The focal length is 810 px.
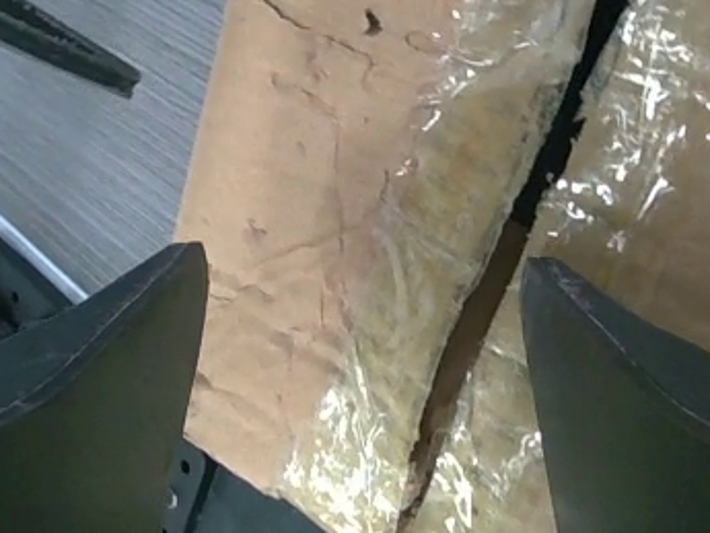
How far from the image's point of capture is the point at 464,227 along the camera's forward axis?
6.22 inches

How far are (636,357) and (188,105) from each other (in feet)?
0.92

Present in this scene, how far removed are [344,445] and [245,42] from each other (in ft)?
0.30

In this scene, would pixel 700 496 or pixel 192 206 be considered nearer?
pixel 700 496

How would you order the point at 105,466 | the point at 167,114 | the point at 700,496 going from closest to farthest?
the point at 700,496 → the point at 105,466 → the point at 167,114

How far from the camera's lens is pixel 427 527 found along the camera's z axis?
0.17 metres

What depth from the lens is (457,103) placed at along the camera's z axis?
15.6cm

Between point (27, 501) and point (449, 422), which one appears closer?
point (27, 501)

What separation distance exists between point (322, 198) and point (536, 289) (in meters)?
0.06

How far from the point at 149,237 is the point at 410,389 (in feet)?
0.75

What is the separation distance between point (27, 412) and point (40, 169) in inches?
14.46

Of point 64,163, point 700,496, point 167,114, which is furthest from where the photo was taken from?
point 64,163

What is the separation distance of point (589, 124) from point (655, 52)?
0.65 inches

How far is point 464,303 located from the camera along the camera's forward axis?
160 millimetres

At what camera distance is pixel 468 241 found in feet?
0.52

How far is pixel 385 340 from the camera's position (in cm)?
17.4

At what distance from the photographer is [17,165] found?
426 millimetres

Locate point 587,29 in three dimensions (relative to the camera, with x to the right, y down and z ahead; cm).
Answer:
(4.1, -4.1, 13.6)

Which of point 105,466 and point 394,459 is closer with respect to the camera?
point 105,466

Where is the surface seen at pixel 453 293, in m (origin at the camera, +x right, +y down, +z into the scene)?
(0.020, 0.005, 0.161)

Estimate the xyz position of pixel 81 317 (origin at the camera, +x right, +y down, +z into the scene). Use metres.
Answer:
(-0.036, 0.007, 0.108)

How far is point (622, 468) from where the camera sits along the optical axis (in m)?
0.09

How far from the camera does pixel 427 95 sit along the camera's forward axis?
0.16m
